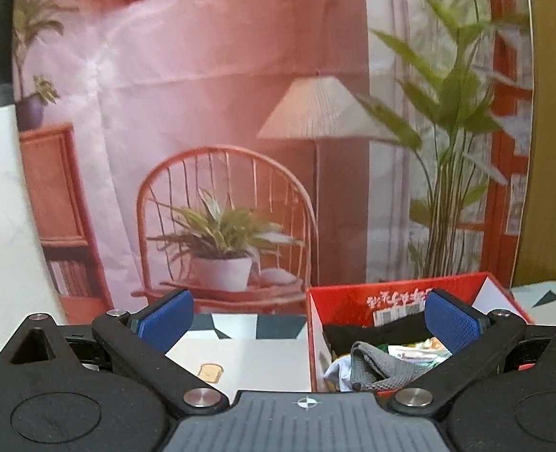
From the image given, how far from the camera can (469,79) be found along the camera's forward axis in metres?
0.623

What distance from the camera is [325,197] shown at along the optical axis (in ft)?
2.452

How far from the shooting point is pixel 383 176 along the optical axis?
0.721 m

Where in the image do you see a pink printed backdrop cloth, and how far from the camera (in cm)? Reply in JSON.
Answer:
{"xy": [227, 72], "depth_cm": 66.1}

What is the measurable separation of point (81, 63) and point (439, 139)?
80.5cm

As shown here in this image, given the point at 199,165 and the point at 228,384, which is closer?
the point at 228,384

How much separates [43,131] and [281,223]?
2.060 feet

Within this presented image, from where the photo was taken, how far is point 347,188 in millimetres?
737

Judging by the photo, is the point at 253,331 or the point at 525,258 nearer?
the point at 253,331

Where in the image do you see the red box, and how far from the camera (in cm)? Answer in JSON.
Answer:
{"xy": [391, 295], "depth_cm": 54.2}

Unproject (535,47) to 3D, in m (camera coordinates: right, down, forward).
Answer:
(0.564, -0.391, 0.572)

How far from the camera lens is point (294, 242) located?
0.792 m

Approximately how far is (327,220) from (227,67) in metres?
0.380

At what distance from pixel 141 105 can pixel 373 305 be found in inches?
23.60

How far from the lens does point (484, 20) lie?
22.44 inches

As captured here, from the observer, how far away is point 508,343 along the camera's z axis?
73 millimetres

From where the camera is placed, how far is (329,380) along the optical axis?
1.371ft

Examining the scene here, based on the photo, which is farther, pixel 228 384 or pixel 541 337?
pixel 228 384

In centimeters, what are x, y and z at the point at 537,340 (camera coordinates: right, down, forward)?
(7.0, 3.3, 7.6)
